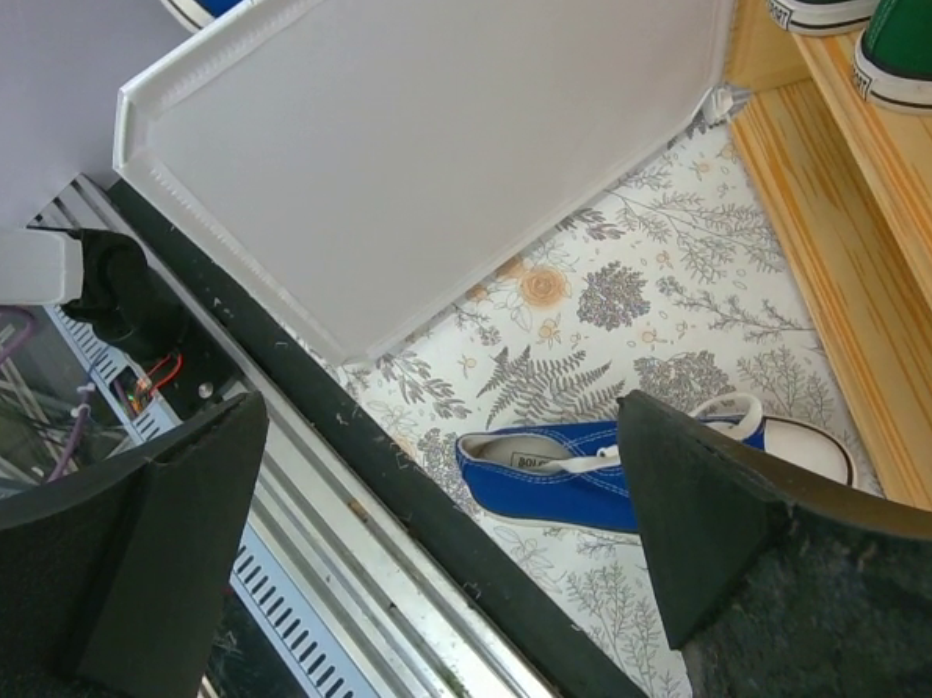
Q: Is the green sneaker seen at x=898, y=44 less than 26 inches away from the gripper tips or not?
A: yes
